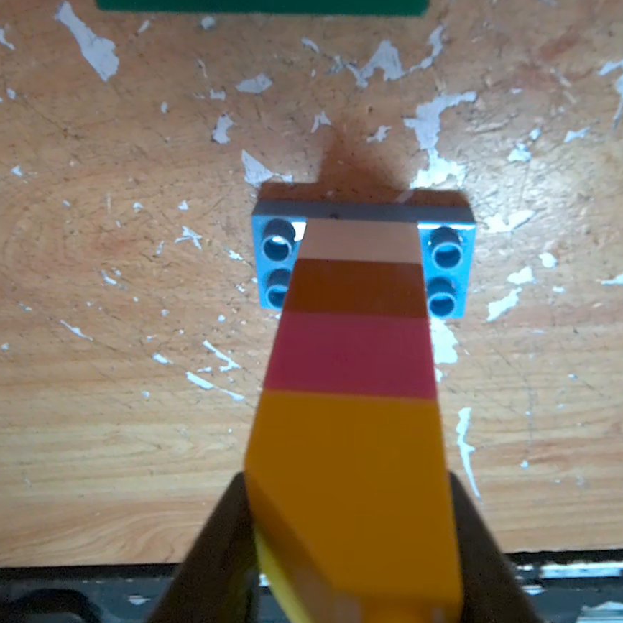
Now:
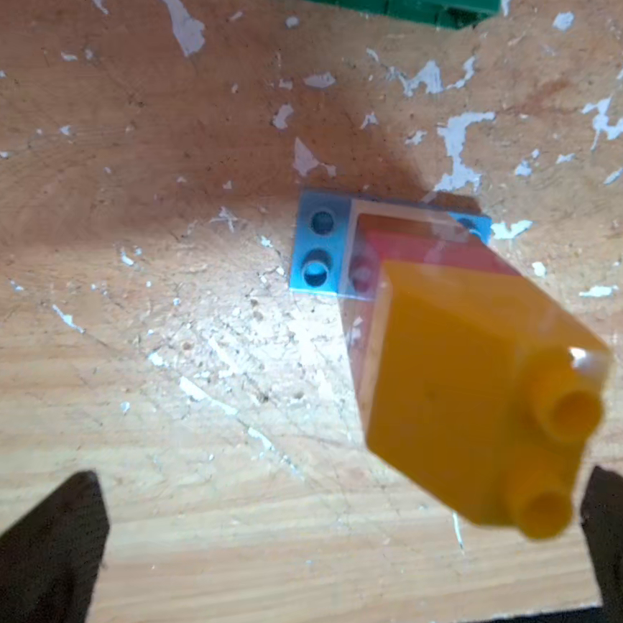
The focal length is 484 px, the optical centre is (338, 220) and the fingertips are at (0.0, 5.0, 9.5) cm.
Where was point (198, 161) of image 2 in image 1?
[148, 186]
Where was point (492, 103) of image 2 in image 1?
[472, 81]
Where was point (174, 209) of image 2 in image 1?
[138, 233]
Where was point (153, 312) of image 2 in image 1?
[146, 321]
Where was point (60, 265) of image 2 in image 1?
[54, 288]
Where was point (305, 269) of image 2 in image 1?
[270, 288]
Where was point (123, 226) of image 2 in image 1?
[97, 252]
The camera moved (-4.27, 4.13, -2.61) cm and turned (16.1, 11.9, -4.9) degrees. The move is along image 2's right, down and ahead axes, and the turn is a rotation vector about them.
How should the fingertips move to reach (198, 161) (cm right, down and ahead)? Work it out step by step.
Match in image 1: (148, 186)
Lens distortion: small
Without the rotation = (148, 186) rotated by (-16.1, -11.9, 4.9) degrees = (13, 305)
Parallax in x = 13 - 198 = -185 px
Pixels from centre = 13 - 338 = -325 px
Depth = (focal length · move right - pixels from centre · move ahead) / parallax = (484 · (-4.27) - (-325) · (-2.61)) / (-185) = (-2066.68 - 848.25) / (-185) = -2914.93 / (-185) = 15.8 cm
Right of the camera = (x - centre x) · depth / focal length = (198 - 338) · 15.8 / 484 = -4.6 cm
Down from the camera = (y - centre y) · depth / focal length = (161 - 220) · 15.8 / 484 = -1.9 cm
Offset = (right, down, depth) - fingertips = (-4.6, -1.9, 15.8) - (0.0, 5.0, 9.5) = (-4.6, -6.9, 6.3) cm
Would closing now pinch that exact spot? no
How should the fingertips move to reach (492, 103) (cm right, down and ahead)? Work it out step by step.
Match in image 1: (472, 81)
Lens distortion: small
Without the rotation = (472, 81) rotated by (-16.1, -11.9, 4.9) degrees = (370, 230)
Parallax in y = 230 - 103 = 127 px
Pixels from centre = 230 - 220 = 10 px
Depth = (focal length · move down - pixels from centre · move ahead) / parallax = (484 · 4.13 - 10 · (-2.61)) / 127 = (1998.92 - (-26.1)) / 127 = 2025.02 / 127 = 15.9 cm
Right of the camera ≈ 5.1 cm
Down from the camera ≈ -3.6 cm
Offset = (right, down, depth) - fingertips = (5.1, -3.6, 15.9) - (0.0, 5.0, 9.5) = (5.1, -8.6, 6.4) cm
Would closing now pinch that exact spot? no
